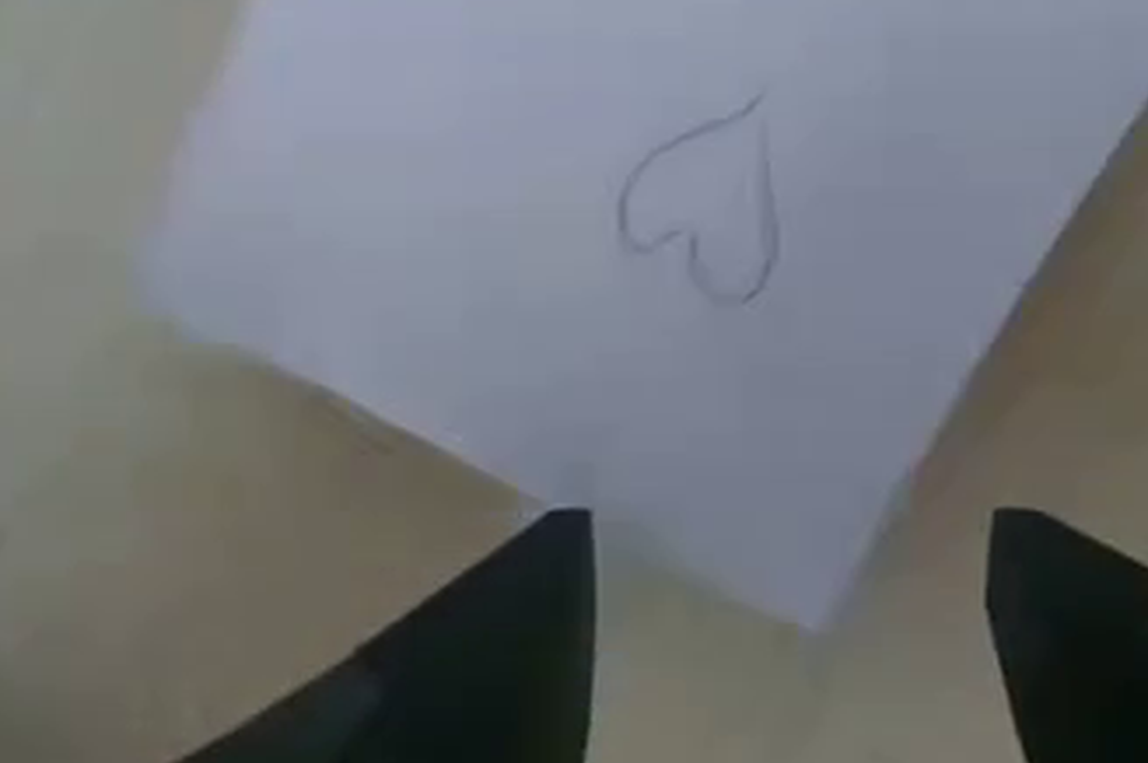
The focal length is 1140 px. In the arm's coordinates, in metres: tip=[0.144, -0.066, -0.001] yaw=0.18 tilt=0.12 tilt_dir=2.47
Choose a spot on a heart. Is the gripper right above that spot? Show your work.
Heart: at (712, 208)
Going straight down, the gripper lands at: (799, 555)
Gap right in the picture ≈ -0.009 m
Gap up in the picture ≈ 0.034 m
Picture right, in the arm's axes = (cos(yaw), sin(yaw)) = (cos(0.18), sin(0.18)) = (0.984, 0.179)
Picture up, in the arm's axes = (-sin(yaw), cos(yaw)) = (-0.179, 0.984)
Move = gap right × picture right + gap up × picture up = -0.009 × (0.984, 0.179) + 0.034 × (-0.179, 0.984) = (-0.015, 0.032) m
Goal = tip + move = (0.144, -0.066) + (-0.015, 0.032) = (0.129, -0.034) m
Distance to move = √((-0.015)² + 0.032²) = 0.035 m
Lined up (within 0.02 m)? 0.035 ≥ 0.02, so no
